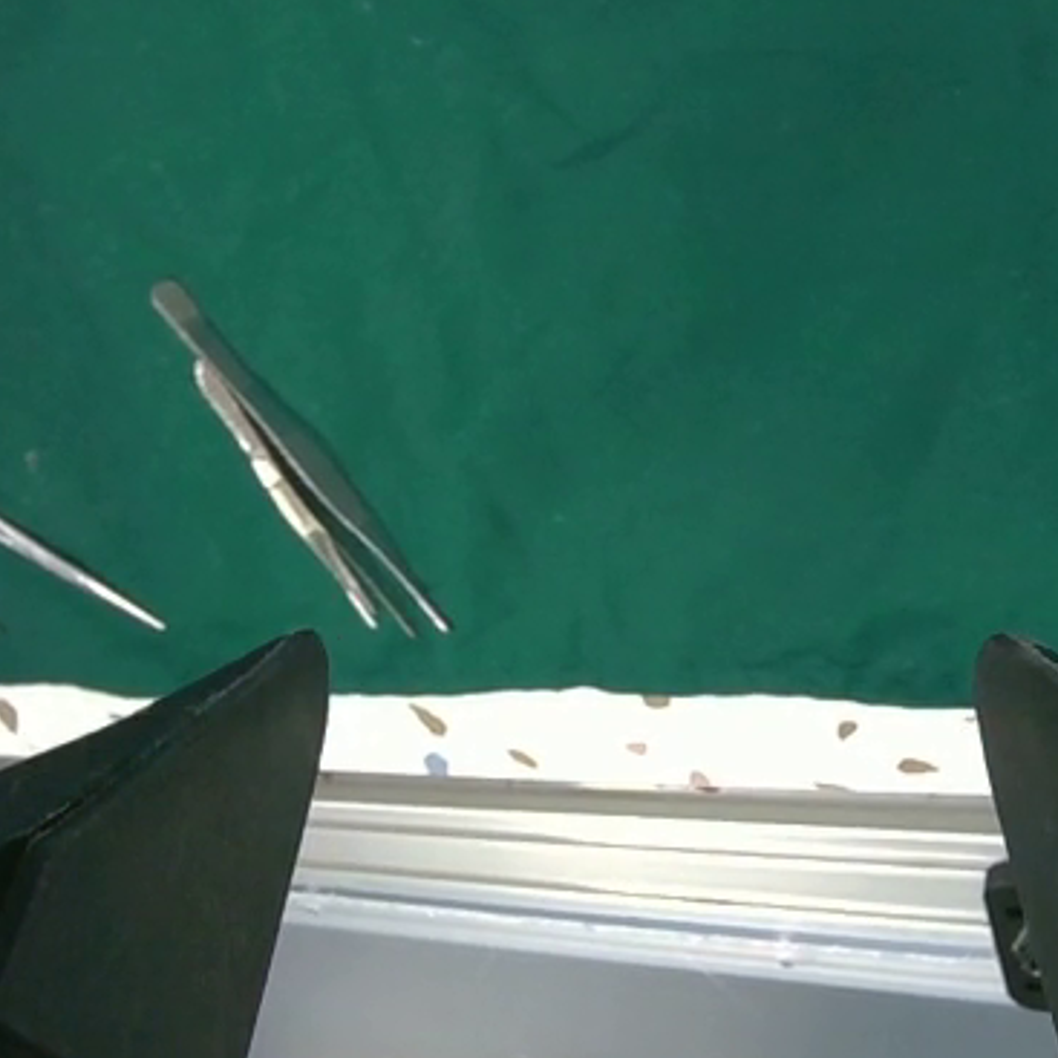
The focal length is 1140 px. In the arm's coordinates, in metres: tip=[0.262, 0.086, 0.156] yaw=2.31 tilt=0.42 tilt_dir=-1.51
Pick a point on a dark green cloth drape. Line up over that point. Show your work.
Dark green cloth drape: pixel (678, 185)
Where the gripper would land: (861, 254)
Gap right in the image ≈ -0.044 m
Gap up in the image ≈ 0.011 m
Image right, in the arm's axes = (cos(yaw), sin(yaw)) = (cos(2.31), sin(2.31)) = (-0.674, 0.739)
Image up, in the arm's axes = (-sin(yaw), cos(yaw)) = (-0.739, -0.674)
Move = gap right × image right + gap up × image up = -0.044 × (-0.674, 0.739) + 0.011 × (-0.739, -0.674) = (0.022, -0.040) m
New position = tip + move = (0.262, 0.086) + (0.022, -0.040) = (0.284, 0.046) m
Length of the move = √(0.022² + (-0.040)²) = 0.046 m
Lined up before the move (within 0.02 m)? 0.046 ≥ 0.02, so no
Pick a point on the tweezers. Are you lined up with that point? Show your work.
Tweezers: pixel (295, 465)
Where the gripper would land: (861, 254)
Gap right in the image ≈ -0.171 m
Gap up in the image ≈ -0.094 m
Image right, in the arm's axes = (cos(yaw), sin(yaw)) = (cos(2.31), sin(2.31)) = (-0.674, 0.739)
Image up, in the arm's axes = (-sin(yaw), cos(yaw)) = (-0.739, -0.674)
Move = gap right × image right + gap up × image up = -0.171 × (-0.674, 0.739) + (-0.094) × (-0.739, -0.674) = (0.185, -0.063) m
New position = tip + move = (0.262, 0.086) + (0.185, -0.063) = (0.447, 0.023) m
Length of the move = √(0.185² + (-0.063)²) = 0.195 m
Lined up (within 0.02 m)? 0.195 ≥ 0.02, so no
